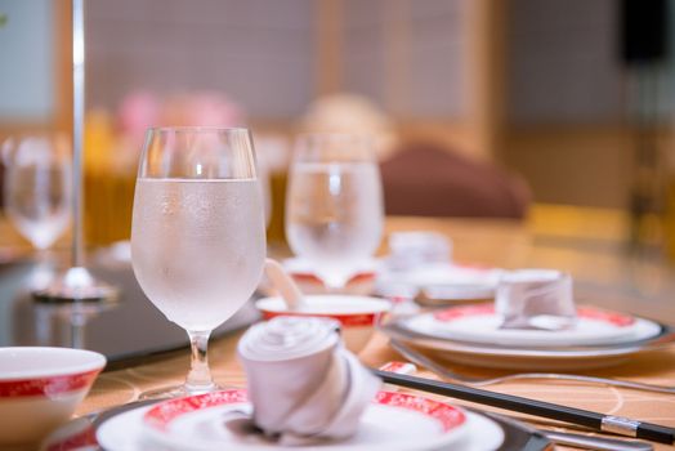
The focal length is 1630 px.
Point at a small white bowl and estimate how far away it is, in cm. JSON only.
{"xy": [336, 309], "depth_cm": 143.7}
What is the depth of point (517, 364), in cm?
133.8
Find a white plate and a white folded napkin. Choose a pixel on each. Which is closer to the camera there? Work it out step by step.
White plate: pixel (530, 355), depth: about 131.3 cm
White folded napkin: pixel (304, 380), depth: about 100.3 cm
Depths: 100.3 < 131.3
Closer to the camera: white folded napkin
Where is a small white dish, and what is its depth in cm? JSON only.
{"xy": [491, 331], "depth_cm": 140.4}
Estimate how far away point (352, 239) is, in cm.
156.8
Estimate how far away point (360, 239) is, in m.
1.571
